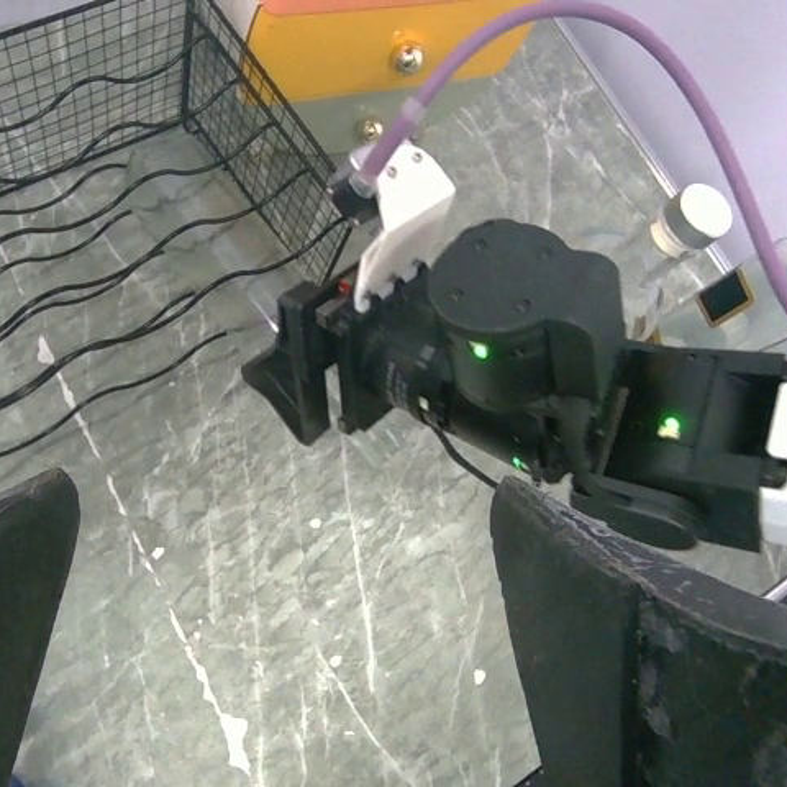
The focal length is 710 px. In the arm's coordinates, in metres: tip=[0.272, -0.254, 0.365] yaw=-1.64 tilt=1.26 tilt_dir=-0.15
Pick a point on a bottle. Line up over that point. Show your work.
Bottle: pixel (730, 318)
Spot straight below the gripper: (173, 608)
Gap right in the picture ≈ 0.351 m
Gap up in the picture ≈ 0.187 m
Picture right, in the arm's axes = (cos(yaw), sin(yaw)) = (cos(-1.64), sin(-1.64)) = (-0.069, -0.998)
Picture up, in the arm's axes = (-sin(yaw), cos(yaw)) = (0.998, -0.069)
Move = gap right * picture right + gap up * picture up = 0.351 * (-0.069, -0.998) + 0.187 * (0.998, -0.069) = (0.162, -0.363) m
Target = tip + move = (0.272, -0.254) + (0.162, -0.363) = (0.434, -0.617) m
Length of the move = sqrt(0.162^2 + (-0.363)^2) = 0.398 m
Lined up to begin with (within 0.02 m)? 0.398 >= 0.02, so no
